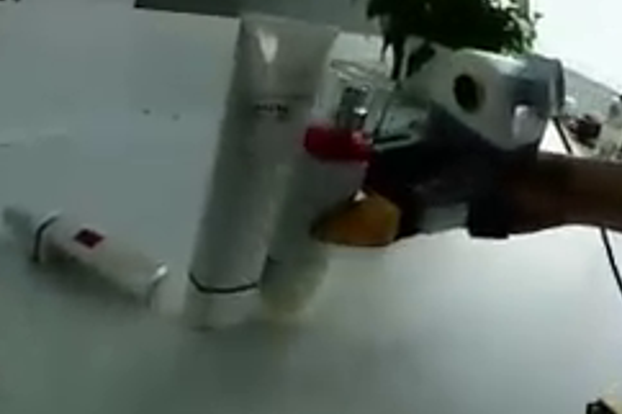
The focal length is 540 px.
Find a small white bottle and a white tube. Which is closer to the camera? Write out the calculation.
Small white bottle: pixel (55, 235), depth ≈ 31.5 cm
White tube: pixel (284, 55), depth ≈ 25.6 cm
Comparison: 25.6 < 31.5
Closer to the camera: white tube
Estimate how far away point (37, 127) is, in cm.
49.4
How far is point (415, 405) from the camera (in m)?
0.29
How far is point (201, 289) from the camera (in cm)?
30.3
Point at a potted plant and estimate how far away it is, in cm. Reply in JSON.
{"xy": [425, 11], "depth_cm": 97.7}
